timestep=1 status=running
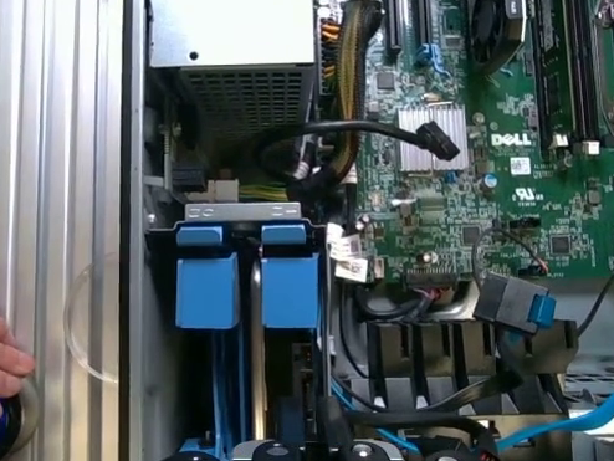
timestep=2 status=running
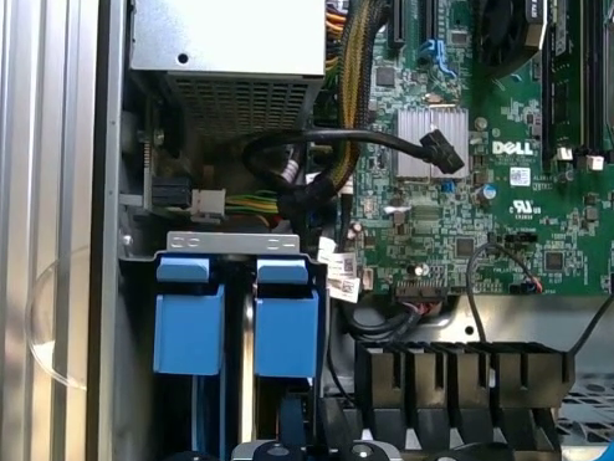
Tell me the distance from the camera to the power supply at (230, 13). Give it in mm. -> The camera is separated from the power supply at (230, 13) by 156 mm.
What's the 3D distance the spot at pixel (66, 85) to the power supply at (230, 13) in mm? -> distance from the spot at pixel (66, 85) to the power supply at (230, 13) is roughly 212 mm
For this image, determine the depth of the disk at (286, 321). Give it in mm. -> The range from the camera to the disk at (286, 321) is 164 mm.
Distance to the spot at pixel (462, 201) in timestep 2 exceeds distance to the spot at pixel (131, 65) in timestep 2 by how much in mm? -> Behind the spot at pixel (131, 65) in timestep 2, at a greater camera distance, sits the spot at pixel (462, 201) in timestep 2, by 165 mm.
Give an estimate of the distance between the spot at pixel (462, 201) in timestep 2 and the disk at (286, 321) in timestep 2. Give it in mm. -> The Euclidean distance from the spot at pixel (462, 201) in timestep 2 to the disk at (286, 321) in timestep 2 measures 191 mm.
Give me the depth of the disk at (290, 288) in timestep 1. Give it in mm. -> The camera sees the disk at (290, 288) in timestep 1 at a depth of 186 mm.
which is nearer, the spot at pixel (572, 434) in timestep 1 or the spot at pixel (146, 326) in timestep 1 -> Comparing the spot at pixel (572, 434) in timestep 1 and the spot at pixel (146, 326) in timestep 1, the smaller distance from the camera belongs to the spot at pixel (146, 326) in timestep 1.
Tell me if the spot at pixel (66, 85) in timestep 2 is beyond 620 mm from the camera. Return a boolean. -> false
